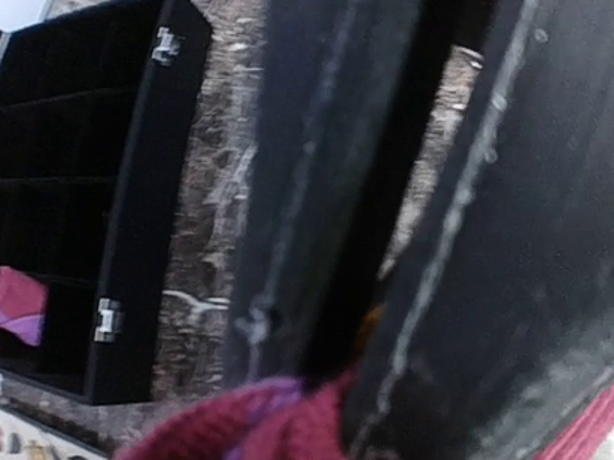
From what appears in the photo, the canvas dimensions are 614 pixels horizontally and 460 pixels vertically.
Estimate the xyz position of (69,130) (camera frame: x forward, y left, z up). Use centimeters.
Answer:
(43.9, 22.2, 9.4)

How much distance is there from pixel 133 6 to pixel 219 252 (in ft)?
0.79

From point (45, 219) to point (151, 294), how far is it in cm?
13.3

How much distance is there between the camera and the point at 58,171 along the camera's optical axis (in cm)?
42.9

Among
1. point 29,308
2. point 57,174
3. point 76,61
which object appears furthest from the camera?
point 76,61

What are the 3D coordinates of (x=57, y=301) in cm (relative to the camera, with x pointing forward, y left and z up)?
(39.6, 21.1, -6.0)

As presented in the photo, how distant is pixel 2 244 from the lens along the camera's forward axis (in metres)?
0.43

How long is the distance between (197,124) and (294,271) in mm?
428

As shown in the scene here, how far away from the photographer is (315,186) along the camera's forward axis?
3.8 cm

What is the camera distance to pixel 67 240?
1.333ft

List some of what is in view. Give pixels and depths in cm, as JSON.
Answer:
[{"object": "open black box", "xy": [139, 219], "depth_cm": 38.0}]

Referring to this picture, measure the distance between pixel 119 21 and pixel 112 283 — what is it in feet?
0.83

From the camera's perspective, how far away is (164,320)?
16.10 inches

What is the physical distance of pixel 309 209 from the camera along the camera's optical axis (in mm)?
38

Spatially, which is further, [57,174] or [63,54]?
[63,54]

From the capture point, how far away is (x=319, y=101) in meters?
0.04

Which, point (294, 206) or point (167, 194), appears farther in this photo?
point (167, 194)

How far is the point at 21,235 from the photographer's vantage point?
1.415 ft
